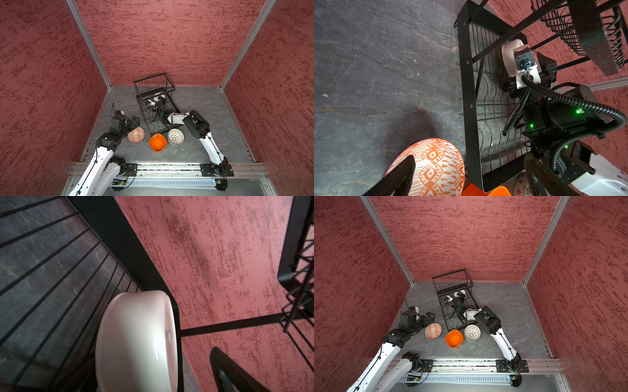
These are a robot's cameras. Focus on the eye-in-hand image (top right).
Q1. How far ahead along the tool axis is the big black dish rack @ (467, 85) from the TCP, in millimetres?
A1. Around 182 millimetres to go.

